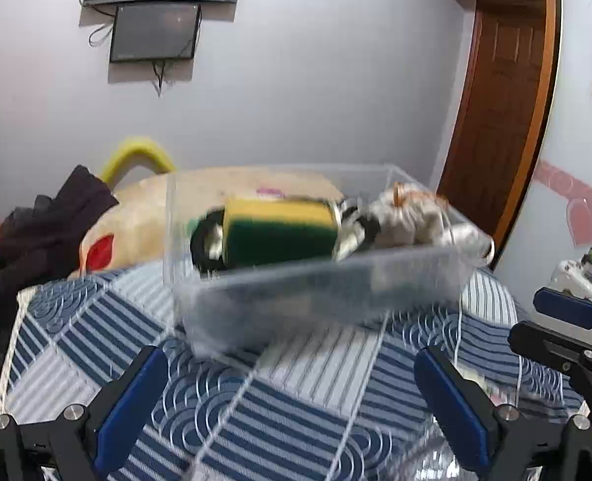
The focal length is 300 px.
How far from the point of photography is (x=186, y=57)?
3.658 ft

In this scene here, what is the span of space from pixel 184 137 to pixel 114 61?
1.775ft

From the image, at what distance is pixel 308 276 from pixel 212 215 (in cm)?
8.2

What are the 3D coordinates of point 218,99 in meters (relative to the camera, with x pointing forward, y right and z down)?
(1.341, -0.374, -0.702)

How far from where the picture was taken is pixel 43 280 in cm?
46.9

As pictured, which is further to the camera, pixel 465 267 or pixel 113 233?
pixel 113 233

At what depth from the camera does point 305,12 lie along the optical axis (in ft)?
4.104

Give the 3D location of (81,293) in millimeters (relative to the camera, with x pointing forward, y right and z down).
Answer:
(209, -185, 42)

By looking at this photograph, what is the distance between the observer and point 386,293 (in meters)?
0.215

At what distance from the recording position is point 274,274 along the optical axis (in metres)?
0.163

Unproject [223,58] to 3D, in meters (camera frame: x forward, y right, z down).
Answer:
(1.240, -0.343, -0.887)

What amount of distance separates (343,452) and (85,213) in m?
0.730

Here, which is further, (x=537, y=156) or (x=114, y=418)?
(x=537, y=156)

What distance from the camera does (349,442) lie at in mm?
154

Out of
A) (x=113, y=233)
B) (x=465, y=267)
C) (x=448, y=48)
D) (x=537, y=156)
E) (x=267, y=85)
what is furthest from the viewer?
(x=448, y=48)

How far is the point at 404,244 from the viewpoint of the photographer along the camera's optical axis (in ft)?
0.728

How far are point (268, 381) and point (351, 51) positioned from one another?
1767 millimetres

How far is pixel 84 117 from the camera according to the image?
3.531 feet

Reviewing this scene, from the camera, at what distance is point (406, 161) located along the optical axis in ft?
6.699

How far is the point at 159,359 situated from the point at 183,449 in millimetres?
89

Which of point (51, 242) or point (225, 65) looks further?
point (225, 65)

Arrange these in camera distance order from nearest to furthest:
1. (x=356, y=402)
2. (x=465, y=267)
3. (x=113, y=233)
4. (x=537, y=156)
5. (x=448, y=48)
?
(x=356, y=402) < (x=465, y=267) < (x=113, y=233) < (x=537, y=156) < (x=448, y=48)

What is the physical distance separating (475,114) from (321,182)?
208.5cm
